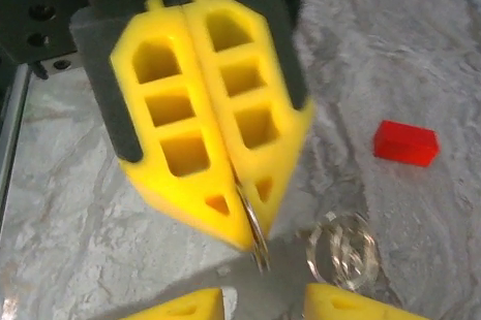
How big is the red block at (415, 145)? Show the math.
True size ~ 6.4 cm
Endpoints: (375, 137), (437, 150)
Size in pixels = sqrt((437 - 375)**2 + (150 - 137)**2) = 63 px
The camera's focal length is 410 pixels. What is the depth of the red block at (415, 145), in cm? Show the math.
Distance = focal length * true size / size in pixels = 410 * 6.4 / 63 = 41.7 cm
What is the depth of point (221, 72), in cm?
10.0
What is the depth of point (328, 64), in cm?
53.3
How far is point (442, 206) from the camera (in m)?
0.40
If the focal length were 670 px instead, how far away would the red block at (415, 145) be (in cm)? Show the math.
Distance = focal length * true size / size in pixels = 670 * 6.4 / 63 = 68.1 cm
